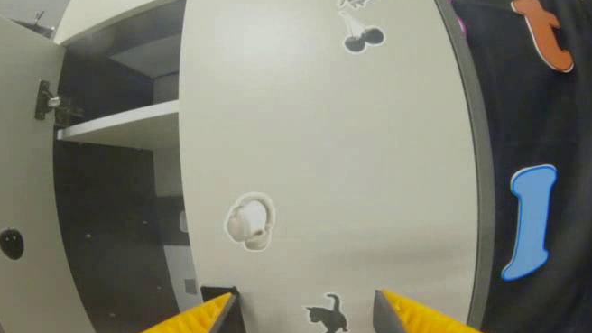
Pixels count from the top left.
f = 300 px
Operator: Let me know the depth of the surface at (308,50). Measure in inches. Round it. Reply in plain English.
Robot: The distance from the camera to the surface at (308,50) is 9 inches.
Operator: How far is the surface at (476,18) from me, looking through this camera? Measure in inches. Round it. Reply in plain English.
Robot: The z-distance from the camera to the surface at (476,18) is 19 inches.
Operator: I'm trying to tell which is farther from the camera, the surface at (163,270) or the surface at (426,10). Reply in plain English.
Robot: Depth comparison of the surface at (163,270) and the surface at (426,10): the farther is the surface at (163,270).
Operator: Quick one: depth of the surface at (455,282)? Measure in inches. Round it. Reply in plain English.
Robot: The surface at (455,282) appears at a camera distance of 8 inches.
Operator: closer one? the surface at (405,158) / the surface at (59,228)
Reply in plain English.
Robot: From the camera's viewpoint, the closer of the surface at (405,158) and the surface at (59,228) is the surface at (405,158).
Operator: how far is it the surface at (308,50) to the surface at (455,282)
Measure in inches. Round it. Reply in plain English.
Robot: Measured point to point, the surface at (308,50) and the surface at (455,282) are 10 inches apart.
